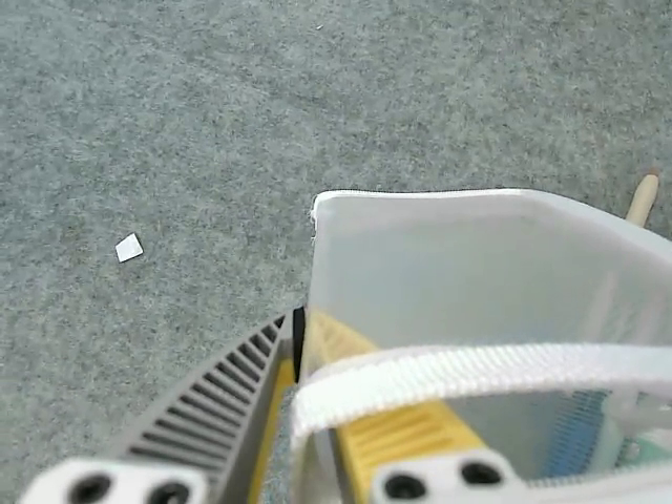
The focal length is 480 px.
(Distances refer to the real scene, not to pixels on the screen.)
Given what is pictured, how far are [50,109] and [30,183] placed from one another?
4.6cm

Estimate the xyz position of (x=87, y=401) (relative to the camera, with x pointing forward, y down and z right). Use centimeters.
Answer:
(25.6, 8.3, -12.6)

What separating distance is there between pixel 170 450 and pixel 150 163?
23.2 cm

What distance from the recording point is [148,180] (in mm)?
280

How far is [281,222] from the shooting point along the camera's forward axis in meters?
0.277

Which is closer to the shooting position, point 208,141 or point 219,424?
point 219,424

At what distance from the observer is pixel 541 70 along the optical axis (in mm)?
297

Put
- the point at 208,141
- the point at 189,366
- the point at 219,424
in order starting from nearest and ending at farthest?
the point at 219,424 → the point at 189,366 → the point at 208,141

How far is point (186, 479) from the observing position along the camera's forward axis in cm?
7.0

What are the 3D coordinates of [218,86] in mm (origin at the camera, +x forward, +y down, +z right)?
(291, -97, -64)

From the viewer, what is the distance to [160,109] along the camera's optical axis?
0.946ft

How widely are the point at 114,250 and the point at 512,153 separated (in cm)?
23.9

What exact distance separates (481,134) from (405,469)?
253 mm

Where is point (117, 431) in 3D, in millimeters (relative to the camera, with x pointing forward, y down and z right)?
(252, 97, -109)

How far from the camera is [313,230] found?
0.906ft

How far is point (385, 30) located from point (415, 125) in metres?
0.064

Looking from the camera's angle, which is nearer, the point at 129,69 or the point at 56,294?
the point at 56,294

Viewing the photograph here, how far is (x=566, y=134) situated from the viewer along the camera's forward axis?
0.290 meters

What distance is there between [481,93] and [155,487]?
0.935 ft

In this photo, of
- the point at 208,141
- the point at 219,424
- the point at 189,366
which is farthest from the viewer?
the point at 208,141

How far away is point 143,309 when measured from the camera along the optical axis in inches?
10.49

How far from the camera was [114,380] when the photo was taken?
0.848 feet

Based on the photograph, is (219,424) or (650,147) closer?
(219,424)
